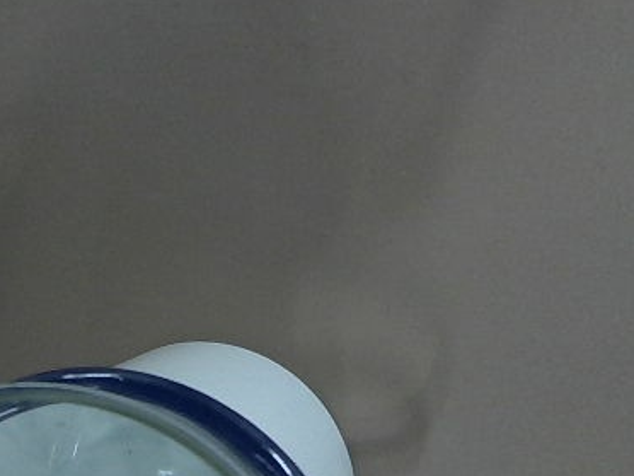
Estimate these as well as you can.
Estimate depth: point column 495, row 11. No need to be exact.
about 25 centimetres
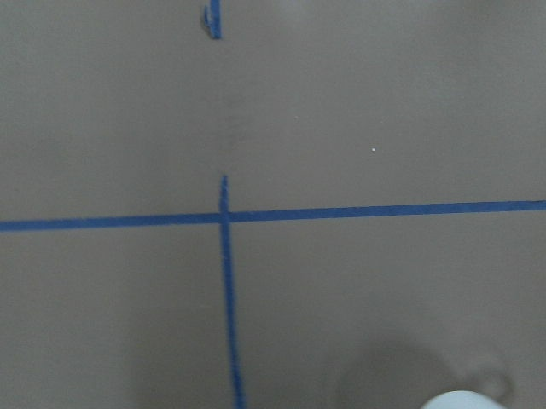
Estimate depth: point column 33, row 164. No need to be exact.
about 37 centimetres
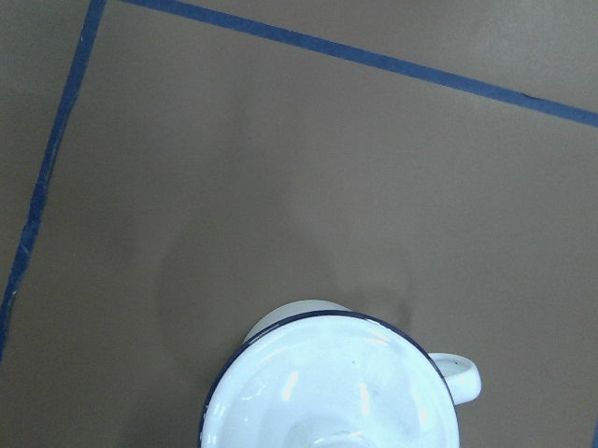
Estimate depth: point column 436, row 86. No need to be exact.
about 29 centimetres
